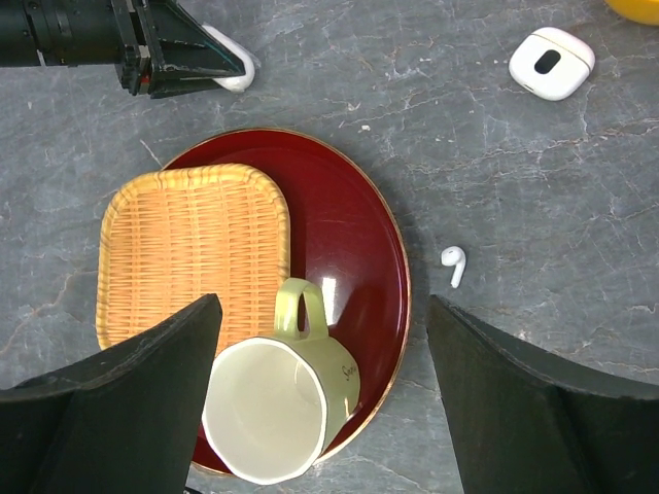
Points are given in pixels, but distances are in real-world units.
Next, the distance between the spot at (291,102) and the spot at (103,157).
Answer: ~0.239 metres
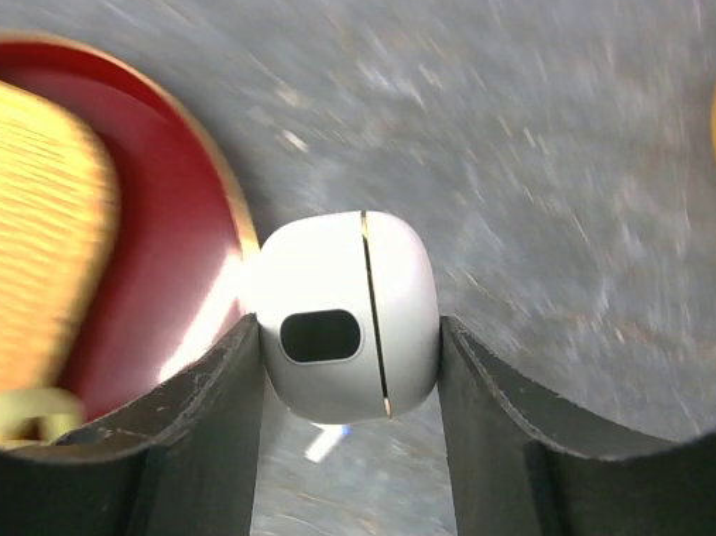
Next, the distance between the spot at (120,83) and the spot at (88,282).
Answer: ~0.105 metres
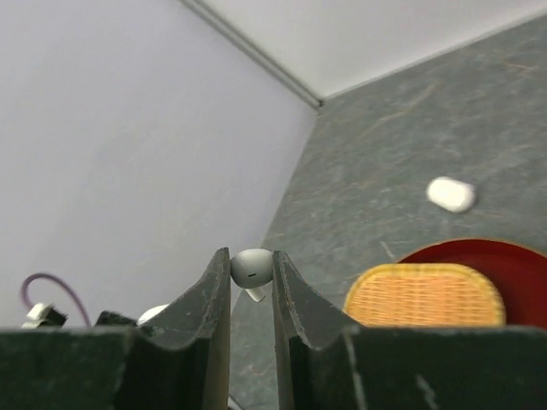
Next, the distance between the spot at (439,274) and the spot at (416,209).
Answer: ~0.137 metres
